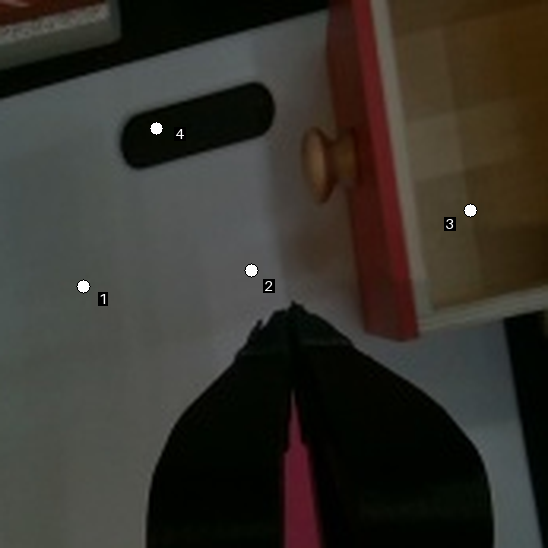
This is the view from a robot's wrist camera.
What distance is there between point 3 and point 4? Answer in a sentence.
They're about 0.16 m apart.
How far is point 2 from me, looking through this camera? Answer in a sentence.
The camera is 0.26 m from point 2.
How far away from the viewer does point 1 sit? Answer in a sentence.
It's roughly 0.26 m from the lens.
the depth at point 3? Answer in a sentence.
That's 0.25 m.
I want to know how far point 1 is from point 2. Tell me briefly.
~0.09 m
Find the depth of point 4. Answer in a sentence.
That's 0.26 m.
